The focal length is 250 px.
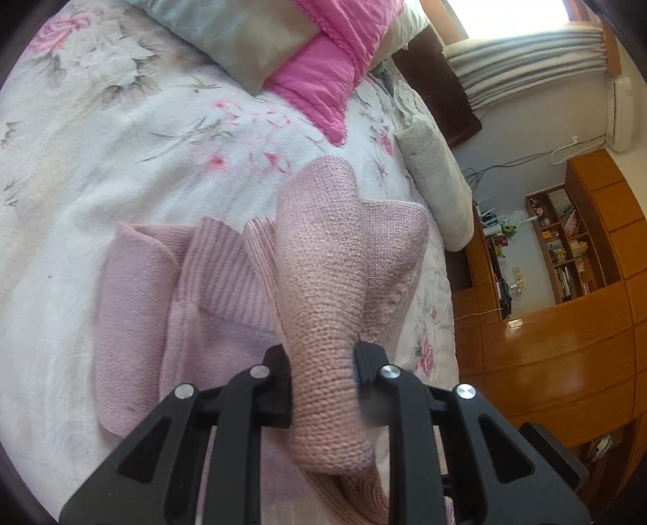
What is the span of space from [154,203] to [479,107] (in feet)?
5.807

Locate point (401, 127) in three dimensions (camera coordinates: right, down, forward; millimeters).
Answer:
(246, -443, 683)

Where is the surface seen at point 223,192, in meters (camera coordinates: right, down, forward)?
(-0.100, -0.072, 0.222)

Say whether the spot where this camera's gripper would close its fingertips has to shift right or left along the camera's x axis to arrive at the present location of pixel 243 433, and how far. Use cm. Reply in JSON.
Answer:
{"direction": "left", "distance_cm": 2.1}

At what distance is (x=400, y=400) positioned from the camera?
0.065 metres

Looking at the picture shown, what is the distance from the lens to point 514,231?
2.057 meters

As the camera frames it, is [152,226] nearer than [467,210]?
Yes

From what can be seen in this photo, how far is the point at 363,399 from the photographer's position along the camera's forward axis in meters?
0.078

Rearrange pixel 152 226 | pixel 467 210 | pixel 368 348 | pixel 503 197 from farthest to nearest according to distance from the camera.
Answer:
1. pixel 503 197
2. pixel 467 210
3. pixel 152 226
4. pixel 368 348

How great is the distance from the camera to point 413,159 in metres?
0.730

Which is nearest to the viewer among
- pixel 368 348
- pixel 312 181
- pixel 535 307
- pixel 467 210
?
pixel 368 348

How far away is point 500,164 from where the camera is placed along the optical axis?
1.636m

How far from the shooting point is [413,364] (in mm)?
447

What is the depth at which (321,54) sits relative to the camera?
311 mm

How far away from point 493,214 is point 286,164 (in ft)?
8.538

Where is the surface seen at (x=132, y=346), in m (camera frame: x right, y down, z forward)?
(-0.130, 0.055, 0.123)

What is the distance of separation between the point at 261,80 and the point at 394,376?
380 mm

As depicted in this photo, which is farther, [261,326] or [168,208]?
[261,326]

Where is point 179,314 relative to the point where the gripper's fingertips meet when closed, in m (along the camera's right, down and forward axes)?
(-0.111, 0.003, 0.035)

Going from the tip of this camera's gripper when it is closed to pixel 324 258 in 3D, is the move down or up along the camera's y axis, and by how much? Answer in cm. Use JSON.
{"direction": "up", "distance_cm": 3.8}

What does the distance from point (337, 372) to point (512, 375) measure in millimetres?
1939

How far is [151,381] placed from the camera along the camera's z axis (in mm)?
126

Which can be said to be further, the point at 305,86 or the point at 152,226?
the point at 305,86

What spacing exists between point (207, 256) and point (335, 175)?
0.430ft

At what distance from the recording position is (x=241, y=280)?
0.705ft

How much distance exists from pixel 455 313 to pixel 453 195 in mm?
1221

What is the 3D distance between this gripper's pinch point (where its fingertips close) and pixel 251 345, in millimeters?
108
